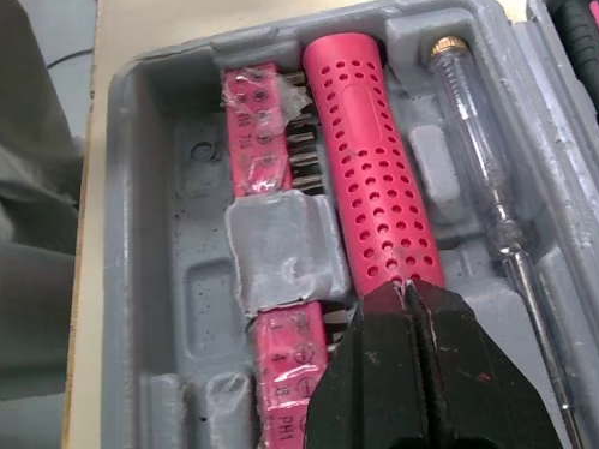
(1) If the pink perforated handle at pixel <366, 172> had been mistakenly moved to exactly where the pink bit strip at pixel <262, 149> is, which way would it need to go back in the image, right or left?
Solution: right
(2) Which word wrongly describes where the pink perforated handle at pixel <366, 172> is relative to the pink bit strip at pixel <262, 149>, right or left?
Solution: left
